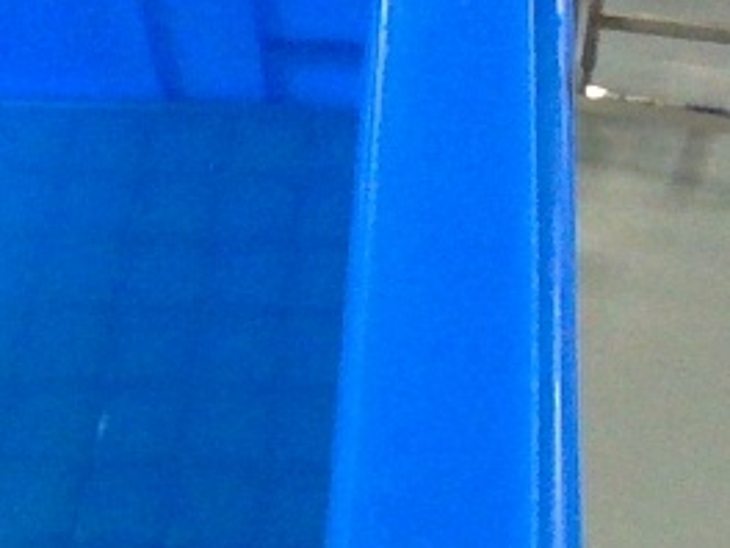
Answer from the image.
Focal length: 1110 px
Q: In terms of distance from the camera, does the spot at (407, 513) exceed the spot at (31, 402)?
[1] Yes [2] No
A: 2
Q: At what distance from the camera does the spot at (269, 161) appear?
[1] 0.291 meters [2] 0.602 meters
A: 1
Q: Depth to the spot at (382, 65), please.
[1] 0.184 meters [2] 0.036 meters [3] 0.106 meters [4] 0.061 meters
A: 3
